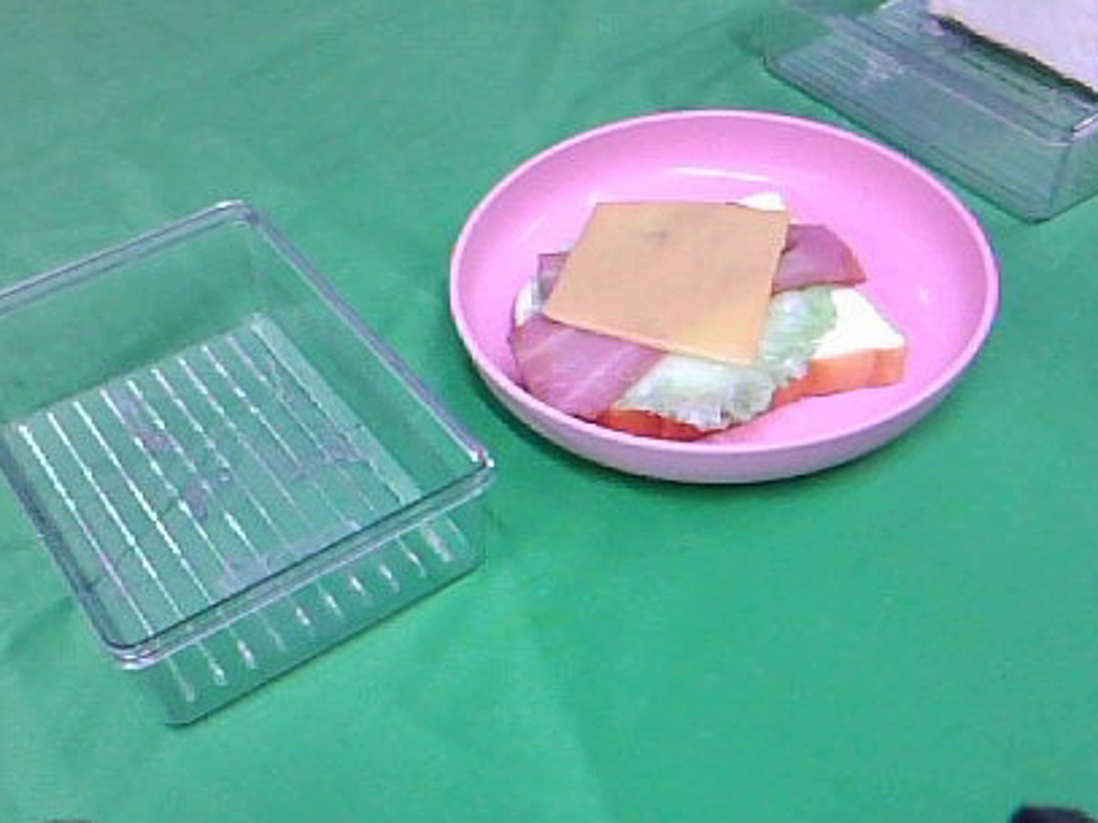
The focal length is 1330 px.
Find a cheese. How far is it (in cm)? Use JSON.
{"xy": [670, 273], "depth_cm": 51.2}
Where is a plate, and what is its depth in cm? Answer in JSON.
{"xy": [921, 246], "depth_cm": 54.5}
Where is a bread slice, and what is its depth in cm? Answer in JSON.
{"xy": [1072, 22], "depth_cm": 62.5}
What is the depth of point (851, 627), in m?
0.442
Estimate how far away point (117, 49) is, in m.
0.712
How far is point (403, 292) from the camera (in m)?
0.567
